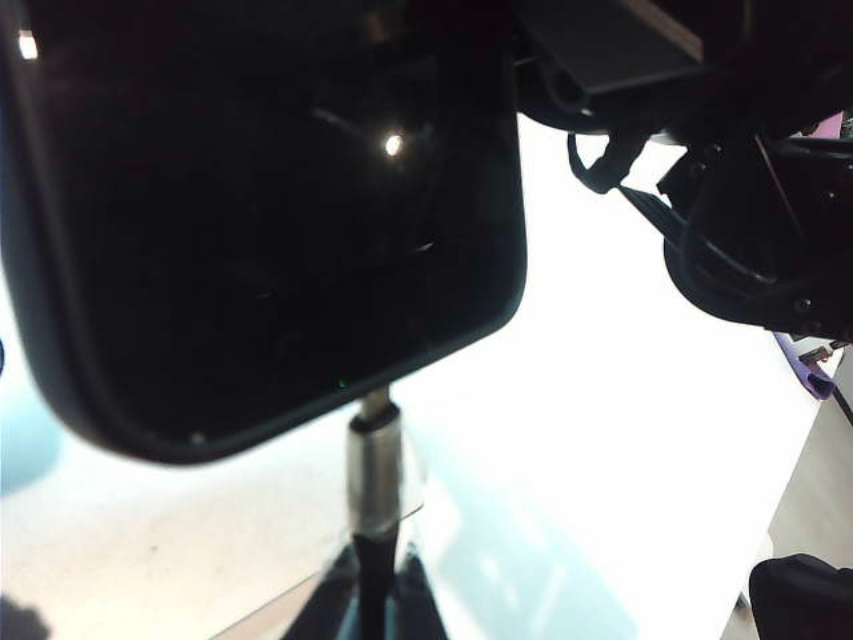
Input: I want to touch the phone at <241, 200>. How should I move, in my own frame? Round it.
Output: left by 0.01 m; up by 0.06 m; back by 0.00 m
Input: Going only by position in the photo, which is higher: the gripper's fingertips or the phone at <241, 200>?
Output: the phone at <241, 200>
